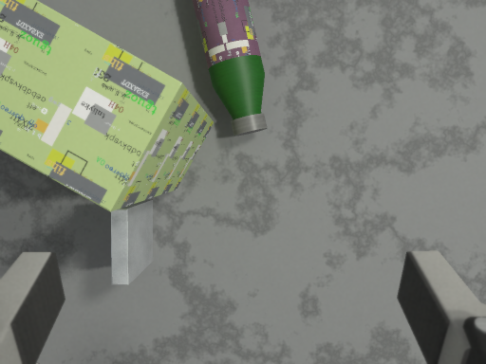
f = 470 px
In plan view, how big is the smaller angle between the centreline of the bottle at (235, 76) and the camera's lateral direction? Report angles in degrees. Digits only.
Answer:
77
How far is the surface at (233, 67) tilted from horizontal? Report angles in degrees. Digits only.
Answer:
5
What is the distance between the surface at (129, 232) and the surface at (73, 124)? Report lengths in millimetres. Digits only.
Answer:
143
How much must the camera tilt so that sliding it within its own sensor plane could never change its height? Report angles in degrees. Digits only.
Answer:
2
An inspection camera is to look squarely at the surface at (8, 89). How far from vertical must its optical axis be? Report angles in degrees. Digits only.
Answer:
0
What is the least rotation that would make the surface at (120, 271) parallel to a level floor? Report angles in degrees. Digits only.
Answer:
0
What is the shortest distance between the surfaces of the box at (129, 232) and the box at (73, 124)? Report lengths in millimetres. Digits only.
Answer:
19
